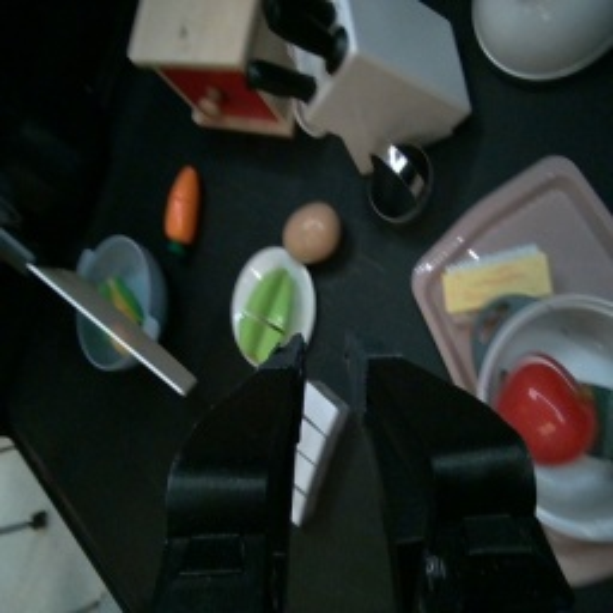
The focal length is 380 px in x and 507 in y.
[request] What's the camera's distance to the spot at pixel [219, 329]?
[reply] 40.7cm
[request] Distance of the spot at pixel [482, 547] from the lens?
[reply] 6.8cm
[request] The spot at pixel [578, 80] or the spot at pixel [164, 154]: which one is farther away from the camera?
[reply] the spot at pixel [164, 154]
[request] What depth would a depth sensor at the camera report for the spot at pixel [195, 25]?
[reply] 32.2cm
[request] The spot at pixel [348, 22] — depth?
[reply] 23.7cm
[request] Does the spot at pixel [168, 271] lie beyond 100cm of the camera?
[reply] no
